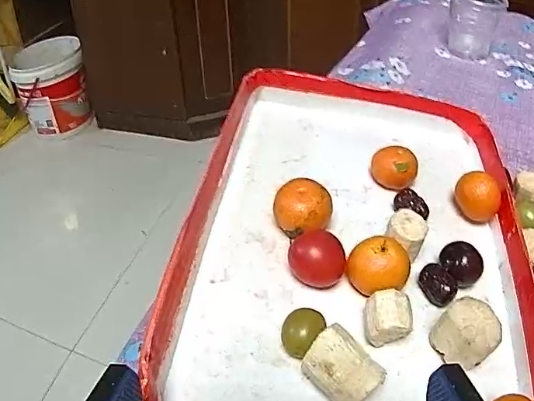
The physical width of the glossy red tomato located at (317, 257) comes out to 3.3 cm.
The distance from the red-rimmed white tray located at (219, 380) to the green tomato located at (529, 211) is 24.2 cm.
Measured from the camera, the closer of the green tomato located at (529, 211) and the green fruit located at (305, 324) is the green fruit.
